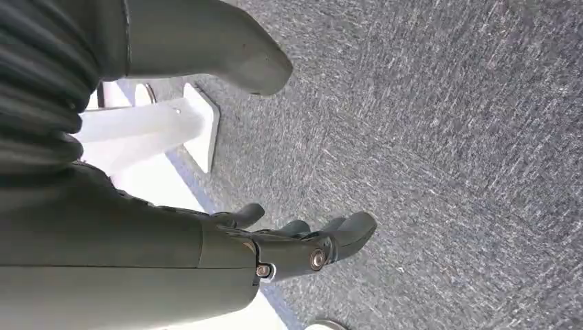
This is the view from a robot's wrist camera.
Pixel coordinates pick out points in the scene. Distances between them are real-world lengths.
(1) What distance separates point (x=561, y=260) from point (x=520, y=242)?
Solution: 5.4 centimeters.
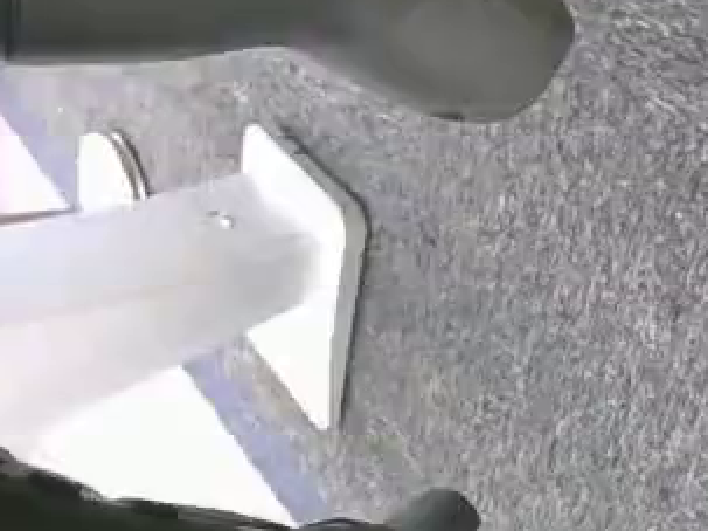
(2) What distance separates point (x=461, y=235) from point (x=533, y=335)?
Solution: 13.7 centimeters.
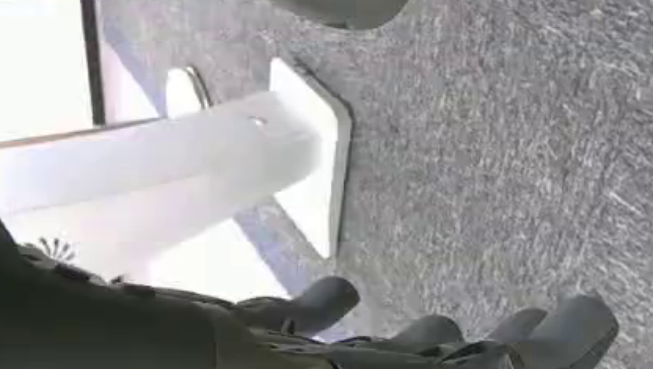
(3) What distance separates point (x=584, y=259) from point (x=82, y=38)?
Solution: 233.3 centimeters.
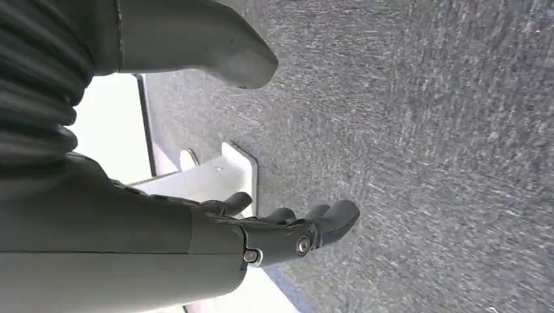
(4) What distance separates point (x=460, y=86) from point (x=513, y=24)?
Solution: 11.1 centimeters.
